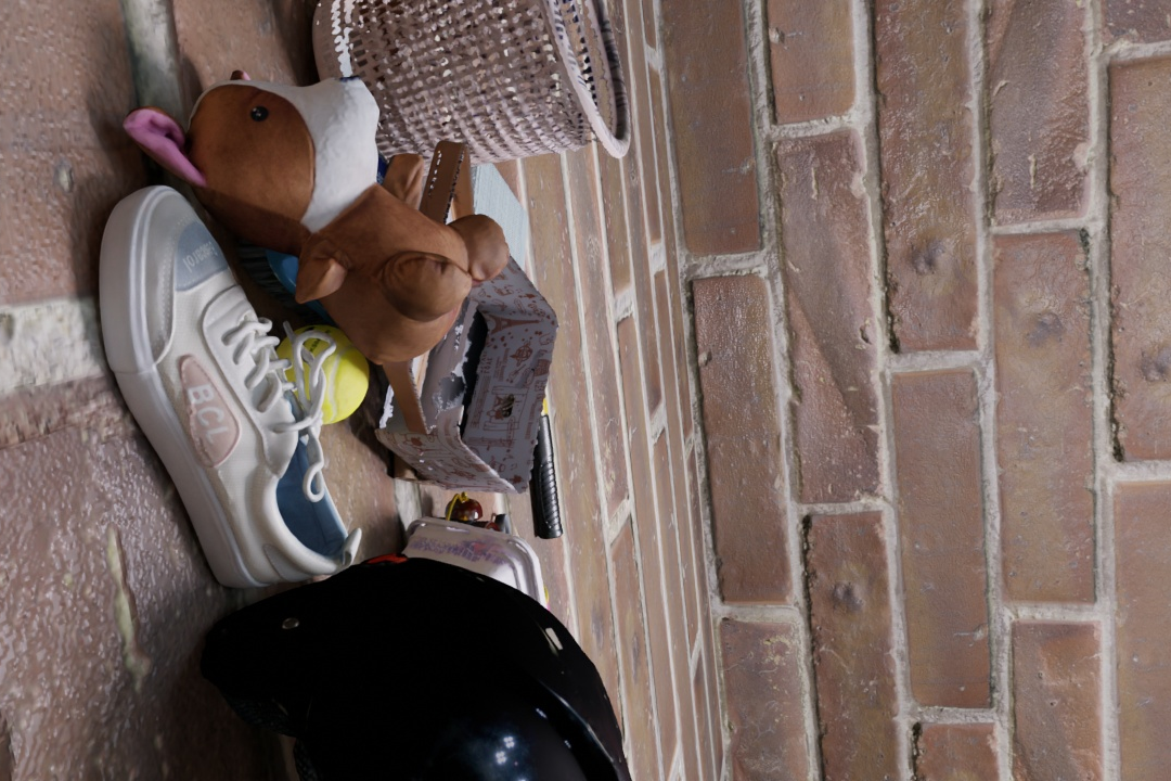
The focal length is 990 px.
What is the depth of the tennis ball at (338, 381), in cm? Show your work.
Edges: (294, 331), (358, 407)
Actual size ≈ 6.6 cm
Apparent size = sqrt((358 - 294)^2 + (407 - 331)^2) = 99 px
Distance from the camera = focal length * actual size / apparent size = 990 * 6.6 / 99 = 66.0 cm
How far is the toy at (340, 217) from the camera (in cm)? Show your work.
Edges: (209, 88), (450, 327)
Actual size ≈ 19.0 cm
Apparent size = sqrt((450 - 209)^2 + (327 - 88)^2) = 339 px
Distance from the camera = focal length * actual size / apparent size = 990 * 19.0 / 339 = 55.5 cm
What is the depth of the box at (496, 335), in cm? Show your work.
Edges: (463, 146), (401, 463)
Actual size ≈ 24.7 cm
Apparent size = sqrt((463 - 401)^2 + (463 - 146)^2) = 323 px
Distance from the camera = focal length * actual size / apparent size = 990 * 24.7 / 323 = 75.7 cm
